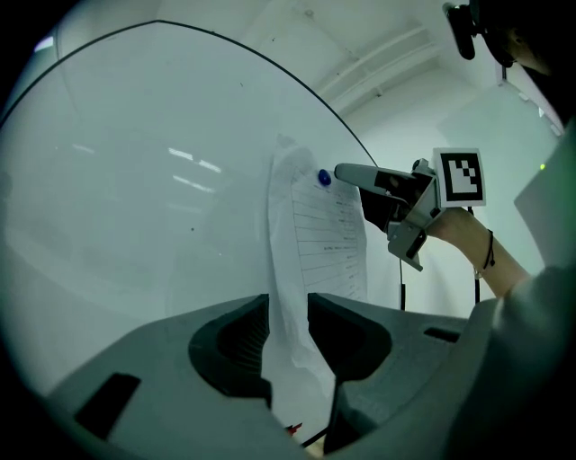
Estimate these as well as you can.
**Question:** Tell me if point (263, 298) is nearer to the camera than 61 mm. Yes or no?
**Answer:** no

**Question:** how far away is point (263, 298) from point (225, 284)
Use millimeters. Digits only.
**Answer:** 35

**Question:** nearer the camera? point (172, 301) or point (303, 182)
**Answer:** point (172, 301)

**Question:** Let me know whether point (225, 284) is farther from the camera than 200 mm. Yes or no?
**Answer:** no

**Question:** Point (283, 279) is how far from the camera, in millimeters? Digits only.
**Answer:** 133

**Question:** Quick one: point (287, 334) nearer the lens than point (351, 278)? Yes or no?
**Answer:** yes

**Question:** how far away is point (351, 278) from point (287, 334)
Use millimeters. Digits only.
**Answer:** 143

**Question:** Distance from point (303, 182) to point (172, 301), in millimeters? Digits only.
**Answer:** 195

